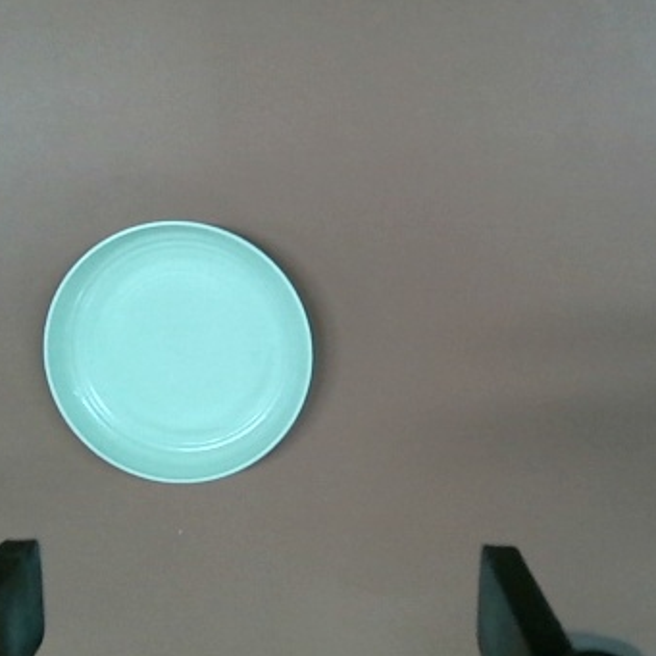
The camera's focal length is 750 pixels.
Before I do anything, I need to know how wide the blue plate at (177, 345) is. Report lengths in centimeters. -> 19.9 cm
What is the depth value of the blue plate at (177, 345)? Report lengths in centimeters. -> 56.9 cm
